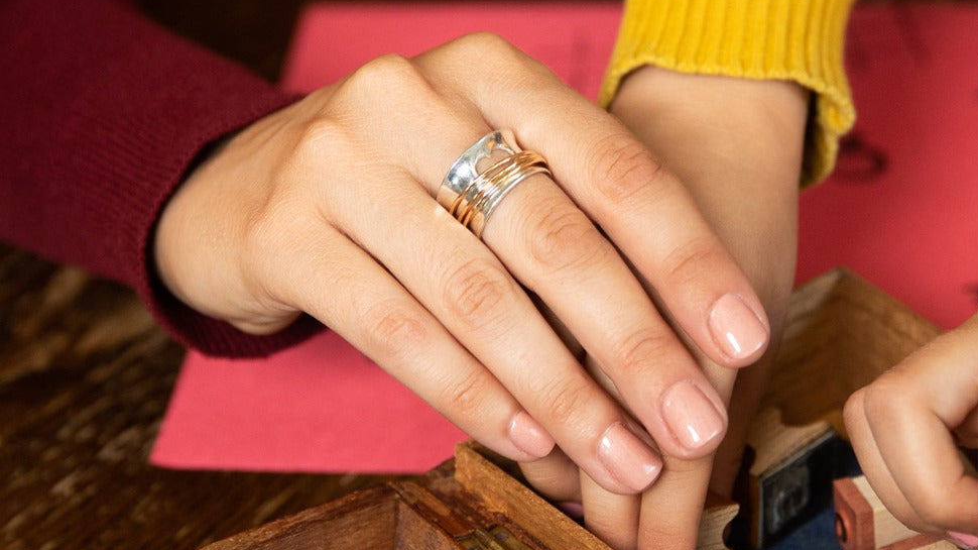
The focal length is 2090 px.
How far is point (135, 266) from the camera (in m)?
0.62
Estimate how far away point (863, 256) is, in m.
0.68
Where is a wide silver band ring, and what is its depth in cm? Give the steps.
Pixel: (486, 178)
Endpoints: (447, 211), (531, 149)
Apparent size = √((531 − 447)² + (211 − 149)²) = 104 px
True size ≈ 2.7 cm
Depth = focal length × true size / apparent size = 2090 × 2.7 / 104 = 54.3 cm
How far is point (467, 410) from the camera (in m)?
0.53
